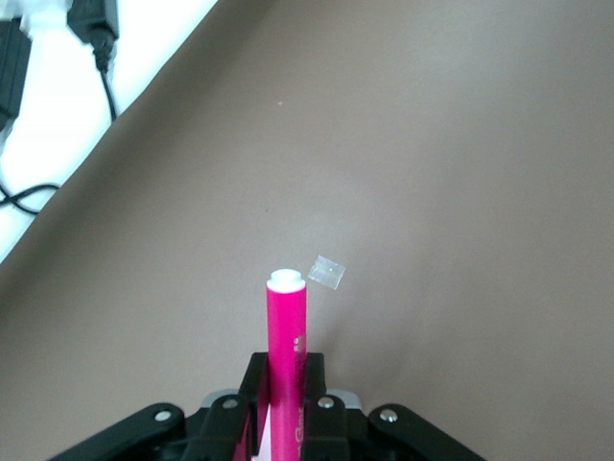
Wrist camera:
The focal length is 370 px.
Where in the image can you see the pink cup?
No pink cup in view, so I can't say.

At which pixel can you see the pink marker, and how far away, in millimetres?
287,365, 154 mm

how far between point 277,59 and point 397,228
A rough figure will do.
Approximately 220 mm

